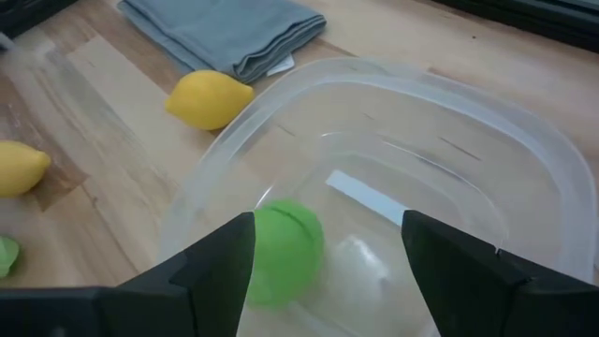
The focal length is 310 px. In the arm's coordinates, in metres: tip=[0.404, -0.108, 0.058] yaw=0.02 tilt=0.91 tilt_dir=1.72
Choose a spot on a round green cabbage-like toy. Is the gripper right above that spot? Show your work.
Round green cabbage-like toy: pixel (290, 235)
Where the gripper would land: (340, 268)
Offset right in the picture ≈ -0.017 m
Offset up in the picture ≈ 0.001 m
Picture right, in the arm's axes = (cos(yaw), sin(yaw)) = (cos(0.02), sin(0.02)) = (1.000, 0.020)
Picture up, in the arm's axes = (-sin(yaw), cos(yaw)) = (-0.020, 1.000)
Move = offset right · picture right + offset up · picture up = -0.017 · (1.000, 0.020) + 0.001 · (-0.020, 1.000) = (-0.017, 0.001) m
New position = tip + move = (0.404, -0.108) + (-0.017, 0.001) = (0.387, -0.107) m
Length of the move = √((-0.017)² + 0.001²) = 0.017 m
Lined up (within 0.02 m)? 0.017 < 0.02, so yes
